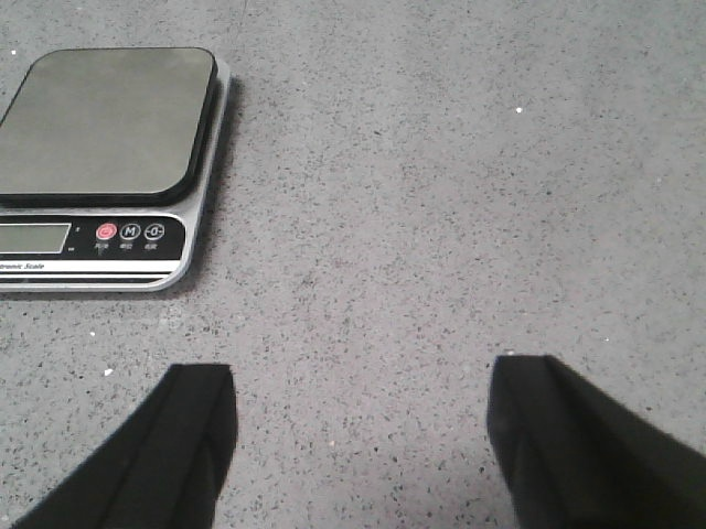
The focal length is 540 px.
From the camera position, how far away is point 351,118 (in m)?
0.41

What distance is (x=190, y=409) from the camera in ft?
0.30

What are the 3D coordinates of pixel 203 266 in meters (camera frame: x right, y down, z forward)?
(-0.091, 0.009, 0.338)

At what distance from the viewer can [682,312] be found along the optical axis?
0.31 m

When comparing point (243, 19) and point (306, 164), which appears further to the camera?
point (243, 19)

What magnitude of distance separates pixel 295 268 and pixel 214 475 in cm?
24.3

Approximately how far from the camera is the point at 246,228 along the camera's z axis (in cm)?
35.3

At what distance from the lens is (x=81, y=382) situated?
298 mm

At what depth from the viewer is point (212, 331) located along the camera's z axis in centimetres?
31.3

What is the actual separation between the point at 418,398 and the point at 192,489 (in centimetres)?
21.9

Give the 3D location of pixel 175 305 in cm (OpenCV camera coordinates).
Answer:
(-10.3, 3.2, 32.3)

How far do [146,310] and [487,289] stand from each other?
20.2 centimetres

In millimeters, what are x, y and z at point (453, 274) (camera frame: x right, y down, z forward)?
(63, 14, 328)

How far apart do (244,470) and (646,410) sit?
0.20 meters

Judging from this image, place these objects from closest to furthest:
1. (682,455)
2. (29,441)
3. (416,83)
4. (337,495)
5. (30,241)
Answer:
(682,455) < (337,495) < (29,441) < (30,241) < (416,83)

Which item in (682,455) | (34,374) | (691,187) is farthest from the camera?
(691,187)

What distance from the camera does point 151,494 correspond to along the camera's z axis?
0.237ft

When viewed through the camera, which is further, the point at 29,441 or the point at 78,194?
the point at 78,194

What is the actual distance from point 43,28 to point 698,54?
0.56 metres

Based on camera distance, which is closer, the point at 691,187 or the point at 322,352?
the point at 322,352

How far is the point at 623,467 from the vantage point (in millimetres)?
75

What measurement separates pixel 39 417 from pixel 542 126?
36.8 cm

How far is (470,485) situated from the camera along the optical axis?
261mm
